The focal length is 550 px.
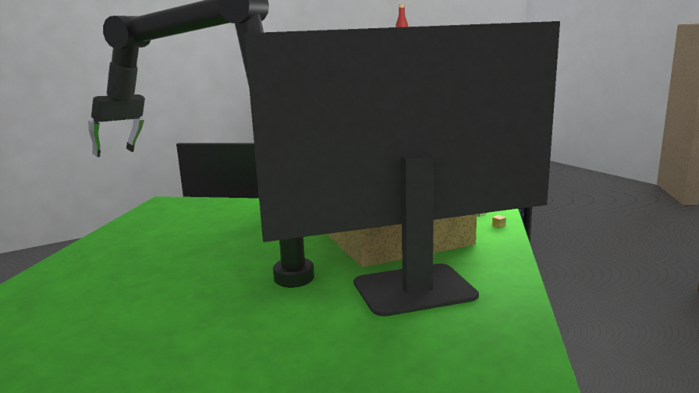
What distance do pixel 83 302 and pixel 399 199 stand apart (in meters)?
0.673

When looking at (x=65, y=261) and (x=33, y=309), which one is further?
(x=65, y=261)

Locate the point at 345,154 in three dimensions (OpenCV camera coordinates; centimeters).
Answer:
(-0.8, -7.5, 99.0)

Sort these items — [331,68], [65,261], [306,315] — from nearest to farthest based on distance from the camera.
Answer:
1. [331,68]
2. [306,315]
3. [65,261]

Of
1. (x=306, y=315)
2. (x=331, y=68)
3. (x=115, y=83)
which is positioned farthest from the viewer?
(x=115, y=83)

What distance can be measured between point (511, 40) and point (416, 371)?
61.6 centimetres

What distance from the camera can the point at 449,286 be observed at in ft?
3.604

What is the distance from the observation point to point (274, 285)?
1.157 metres

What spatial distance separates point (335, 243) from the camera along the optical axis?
1.368m

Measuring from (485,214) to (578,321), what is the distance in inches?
42.60

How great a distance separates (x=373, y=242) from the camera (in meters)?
1.216

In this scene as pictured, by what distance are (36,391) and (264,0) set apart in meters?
0.770

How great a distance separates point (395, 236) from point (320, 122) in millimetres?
383

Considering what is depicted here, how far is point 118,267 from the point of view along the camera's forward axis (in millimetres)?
1278

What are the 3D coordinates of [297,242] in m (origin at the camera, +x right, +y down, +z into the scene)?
(-0.107, 0.094, 1.133)

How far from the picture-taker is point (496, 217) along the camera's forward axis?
1437 millimetres

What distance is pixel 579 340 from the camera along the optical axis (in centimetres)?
217.0

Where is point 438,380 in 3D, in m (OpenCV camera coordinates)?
(0.133, 0.277, 0.824)

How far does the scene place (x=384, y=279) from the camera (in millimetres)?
1140

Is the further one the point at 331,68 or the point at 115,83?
the point at 115,83

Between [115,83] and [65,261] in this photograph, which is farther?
[65,261]

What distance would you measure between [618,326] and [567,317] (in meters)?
0.195

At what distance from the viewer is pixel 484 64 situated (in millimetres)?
1014
